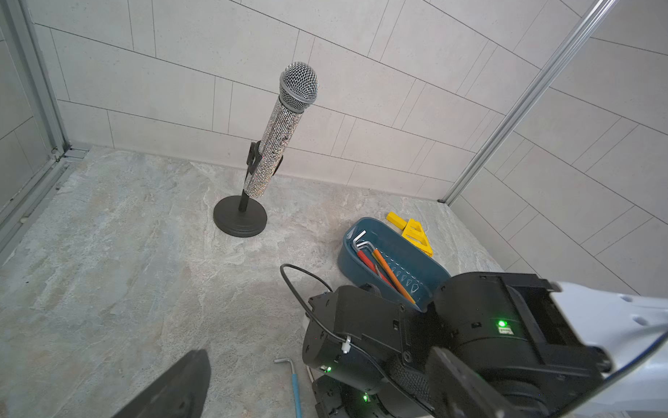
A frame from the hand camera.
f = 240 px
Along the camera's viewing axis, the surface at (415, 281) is 0.553 meters out.
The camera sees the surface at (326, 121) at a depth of 0.629 meters.
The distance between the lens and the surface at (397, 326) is 0.199 meters.
